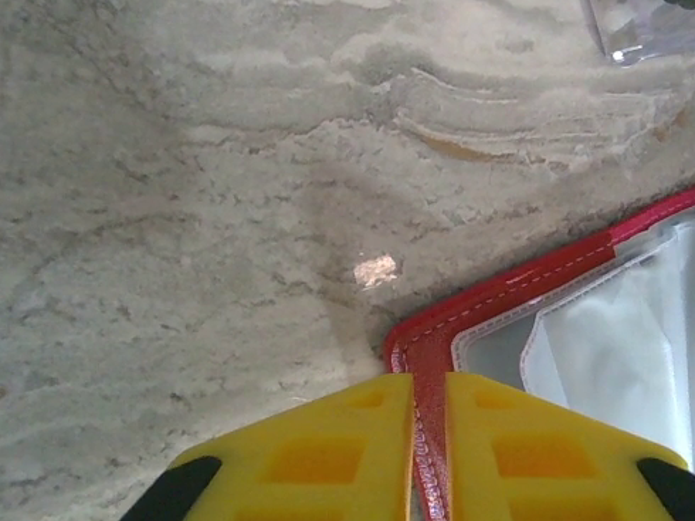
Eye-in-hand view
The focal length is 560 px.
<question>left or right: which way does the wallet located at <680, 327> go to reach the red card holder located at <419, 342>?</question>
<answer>Left</answer>
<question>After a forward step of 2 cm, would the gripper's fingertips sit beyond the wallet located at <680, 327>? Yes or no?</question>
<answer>No</answer>
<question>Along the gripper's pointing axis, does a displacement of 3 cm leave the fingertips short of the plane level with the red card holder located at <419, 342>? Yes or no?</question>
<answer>No</answer>
